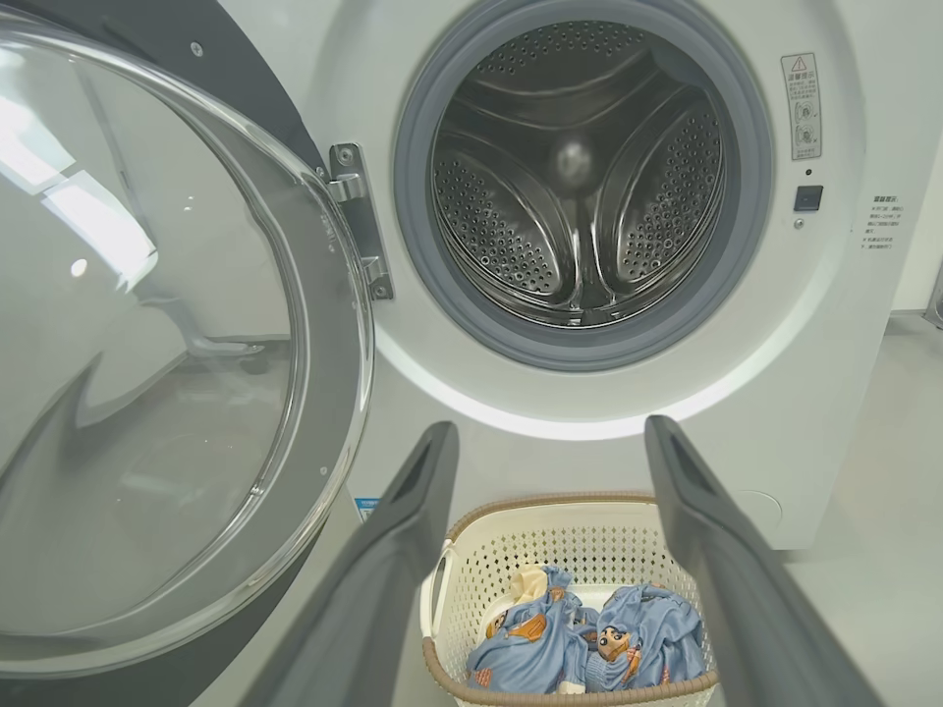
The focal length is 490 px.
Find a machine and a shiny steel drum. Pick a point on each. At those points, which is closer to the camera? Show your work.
Machine: at (315, 227), depth ≈ 29.5 cm
Shiny steel drum: at (140, 305), depth ≈ 25.9 cm
Depths: 25.9 < 29.5
Closer: shiny steel drum
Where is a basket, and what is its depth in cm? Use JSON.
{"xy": [590, 533], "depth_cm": 60.0}
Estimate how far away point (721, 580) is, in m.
0.073
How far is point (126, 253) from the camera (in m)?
0.247
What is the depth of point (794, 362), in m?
0.490
